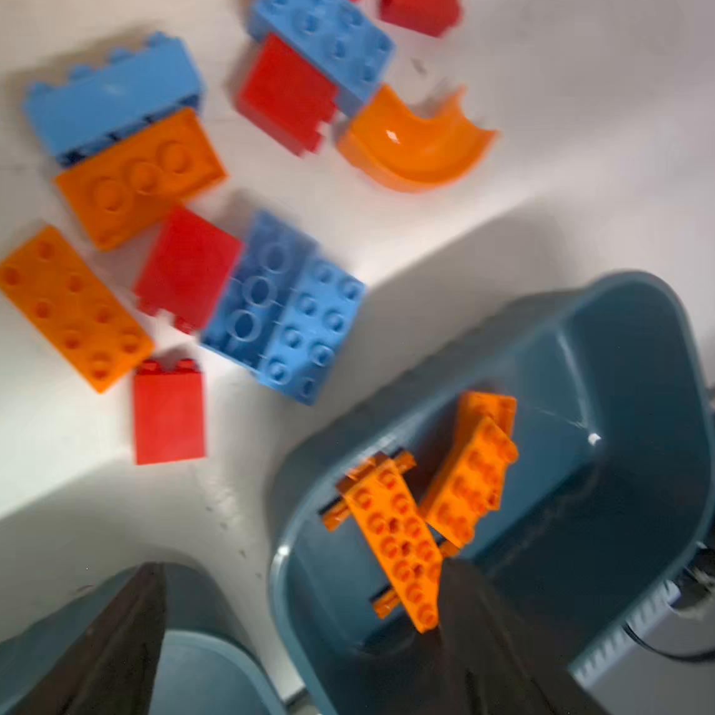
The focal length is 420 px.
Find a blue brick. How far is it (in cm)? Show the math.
Position in the image: (113, 99)
Opposite edges: (34, 132), (192, 62)
Apparent size = √((192 - 34)² + (132 - 62)²) = 173 px
Real size ≈ 6.4 cm
Depth = focal length × real size / apparent size = 420 × 6.4 / 173 = 15.5 cm
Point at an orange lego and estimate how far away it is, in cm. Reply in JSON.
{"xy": [42, 276], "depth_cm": 17.6}
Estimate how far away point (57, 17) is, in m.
0.176
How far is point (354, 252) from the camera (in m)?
0.227
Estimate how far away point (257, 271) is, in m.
0.195
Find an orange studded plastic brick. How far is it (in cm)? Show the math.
Position in the image: (462, 495)
Opposite edges: (436, 529), (508, 436)
Apparent size = √((508 - 436)² + (529 - 436)²) = 118 px
Real size ≈ 6.3 cm
Depth = focal length × real size / apparent size = 420 × 6.3 / 118 = 22.4 cm
